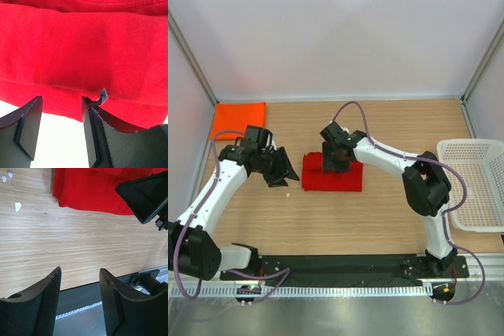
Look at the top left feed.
Question: Looking down the gripper's axis, how far ahead of the tips is the red t-shirt near (70, 52)? Answer in a sentence.
Answer: In the pointing direction, the distance still to close between the jaws and the red t-shirt near (70, 52) is 3.5 centimeters.

Question: Which way, and how far, should the hand shift sideways to be centered on the red t-shirt near (70, 52)? Answer in a sentence.
Answer: Laterally, the red t-shirt near (70, 52) lies away from the gripper tips by 1.0 centimeters right.

